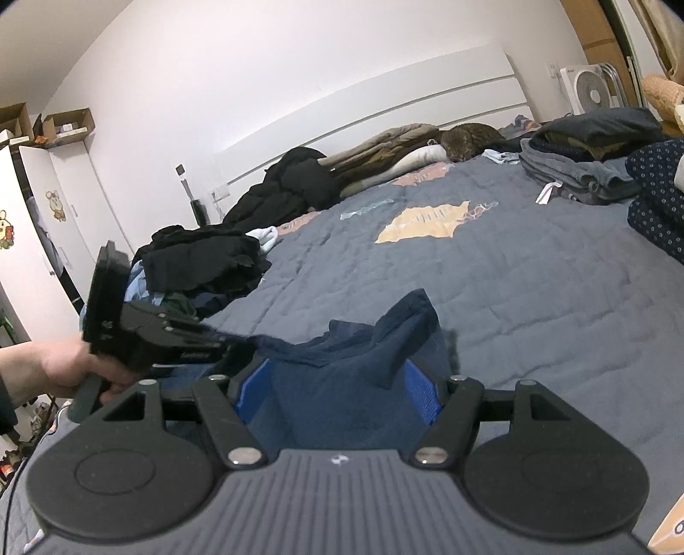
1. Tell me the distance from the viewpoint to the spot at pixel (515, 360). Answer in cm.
23.7 cm.
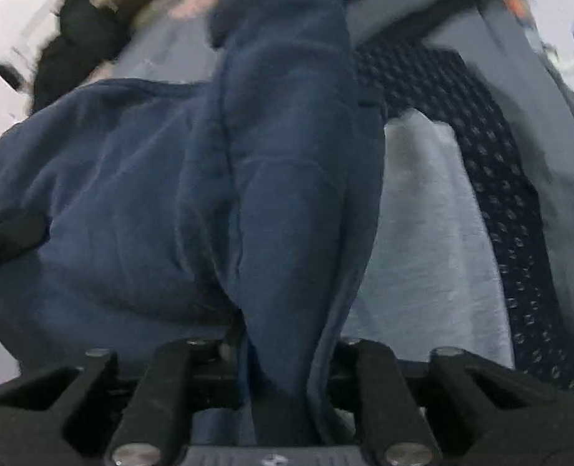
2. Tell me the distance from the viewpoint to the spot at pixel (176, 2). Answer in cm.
123.2 cm.
